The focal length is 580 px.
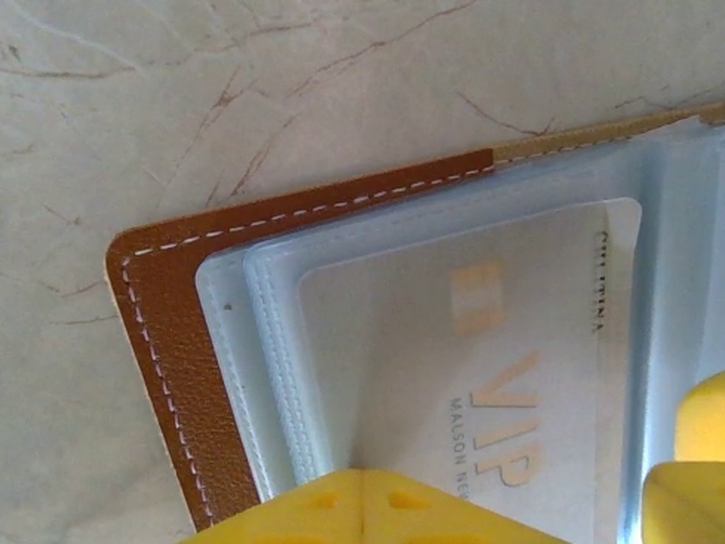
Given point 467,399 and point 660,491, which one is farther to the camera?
point 467,399

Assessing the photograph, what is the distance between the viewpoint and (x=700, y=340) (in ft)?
0.347

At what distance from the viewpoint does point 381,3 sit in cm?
8.0

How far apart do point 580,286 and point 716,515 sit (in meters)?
0.041

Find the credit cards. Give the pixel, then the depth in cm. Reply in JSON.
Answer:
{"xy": [485, 369], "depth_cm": 9.4}

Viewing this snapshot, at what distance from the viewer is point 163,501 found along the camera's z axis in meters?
0.096

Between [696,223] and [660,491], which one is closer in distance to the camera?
[660,491]

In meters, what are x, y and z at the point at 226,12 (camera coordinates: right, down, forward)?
(-0.017, -0.033, 0.075)

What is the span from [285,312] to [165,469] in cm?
3.6

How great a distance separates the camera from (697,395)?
3.37 inches

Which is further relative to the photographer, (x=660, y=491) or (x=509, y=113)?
(x=509, y=113)

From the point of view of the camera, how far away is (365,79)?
0.083m

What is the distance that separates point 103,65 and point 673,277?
0.094m

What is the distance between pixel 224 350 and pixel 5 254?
3.2 cm

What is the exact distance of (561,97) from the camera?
0.092 metres

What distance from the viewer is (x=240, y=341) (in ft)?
0.281

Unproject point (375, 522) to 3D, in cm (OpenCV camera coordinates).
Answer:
(0.2, 3.1, 7.2)

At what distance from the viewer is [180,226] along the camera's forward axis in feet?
0.267
